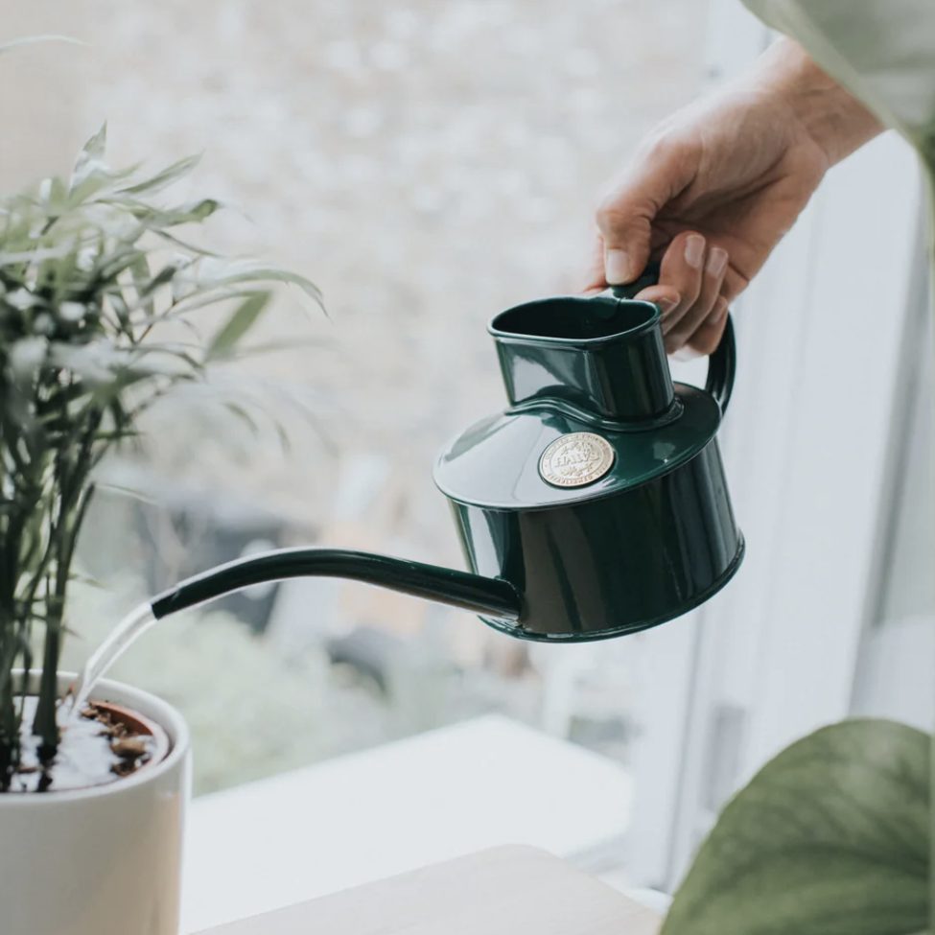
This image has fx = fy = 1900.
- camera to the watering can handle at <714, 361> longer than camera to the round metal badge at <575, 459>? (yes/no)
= yes
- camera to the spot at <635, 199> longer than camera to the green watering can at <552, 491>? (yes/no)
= yes
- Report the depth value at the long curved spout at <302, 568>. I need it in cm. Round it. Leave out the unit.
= 70
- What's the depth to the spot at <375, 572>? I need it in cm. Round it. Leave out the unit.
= 71
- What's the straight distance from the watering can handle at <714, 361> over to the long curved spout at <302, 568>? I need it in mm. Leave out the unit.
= 250
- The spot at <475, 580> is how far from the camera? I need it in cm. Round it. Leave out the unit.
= 74
